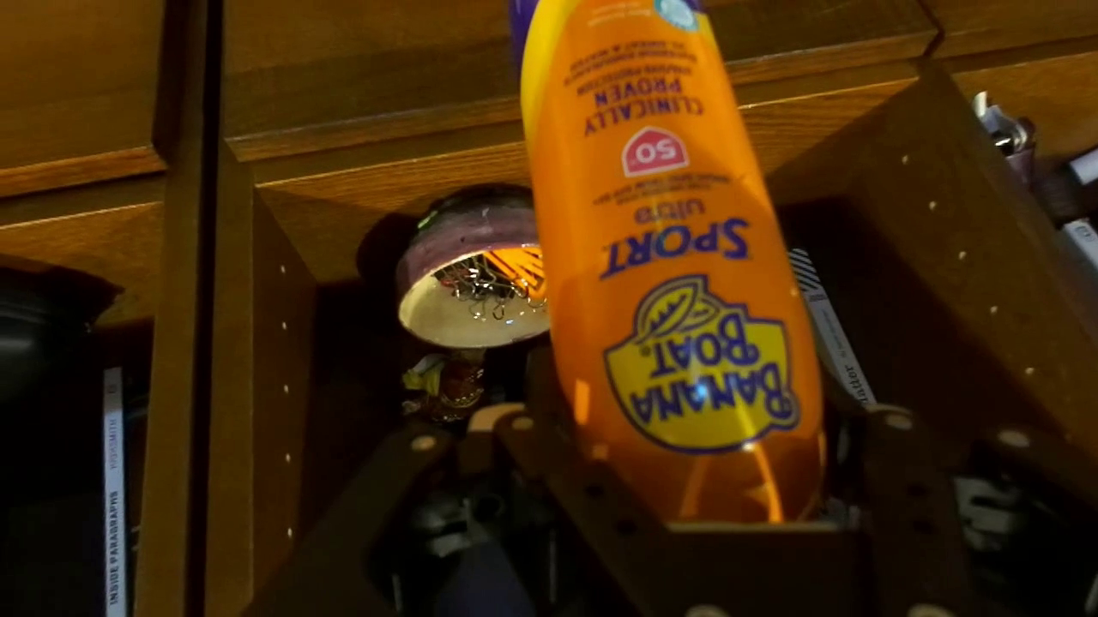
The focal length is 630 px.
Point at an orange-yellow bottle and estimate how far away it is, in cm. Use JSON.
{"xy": [680, 331], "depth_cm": 12.8}
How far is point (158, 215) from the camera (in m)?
0.290
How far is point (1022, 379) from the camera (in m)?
0.297
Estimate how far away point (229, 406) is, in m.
0.243
